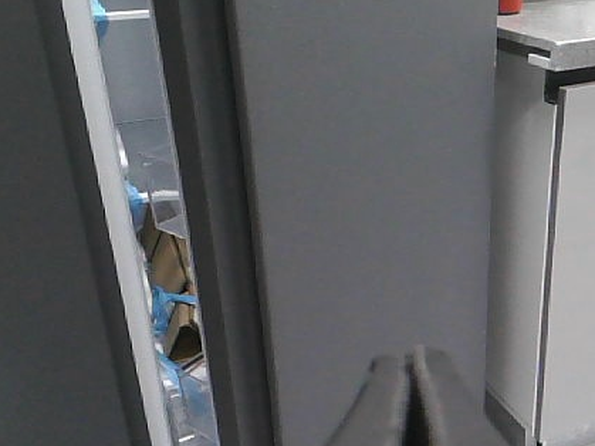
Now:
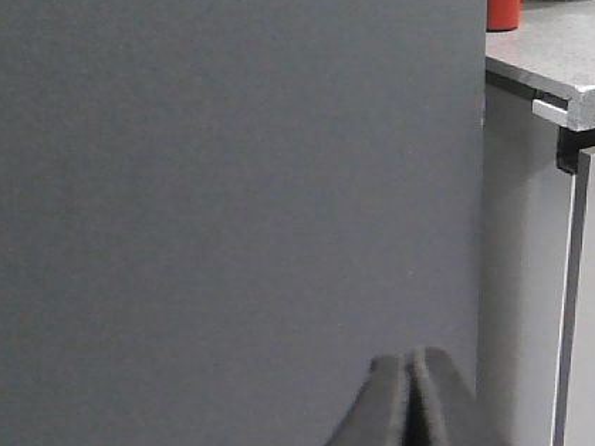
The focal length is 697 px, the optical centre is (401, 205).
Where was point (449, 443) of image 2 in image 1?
on the gripper
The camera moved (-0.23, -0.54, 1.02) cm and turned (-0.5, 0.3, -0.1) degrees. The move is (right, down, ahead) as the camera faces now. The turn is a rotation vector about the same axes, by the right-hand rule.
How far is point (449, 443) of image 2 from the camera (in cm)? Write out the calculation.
In image 1: it moves with the camera, so can't triangulate
Estimated depth ≈ 8.4 cm
